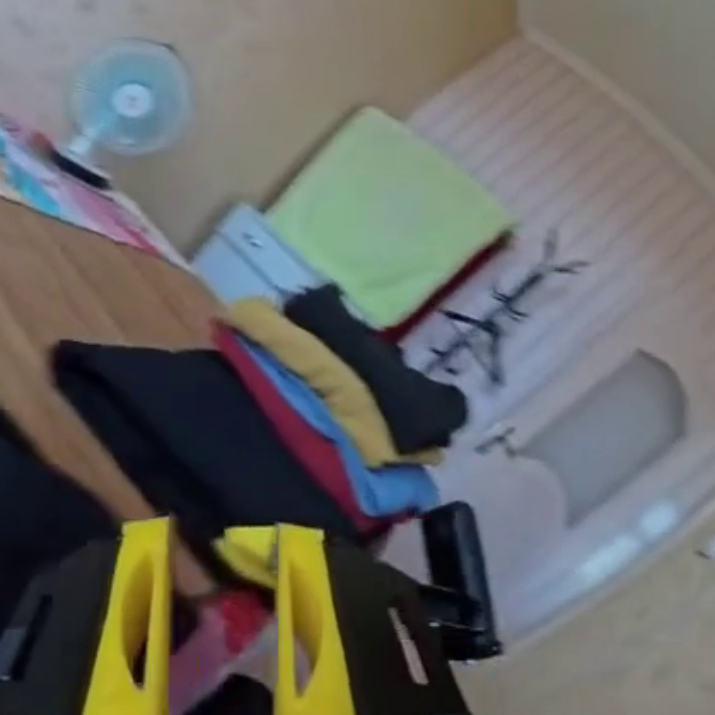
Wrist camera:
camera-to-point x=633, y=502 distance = 2.1 m
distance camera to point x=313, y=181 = 2.3 m
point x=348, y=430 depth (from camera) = 0.5 m
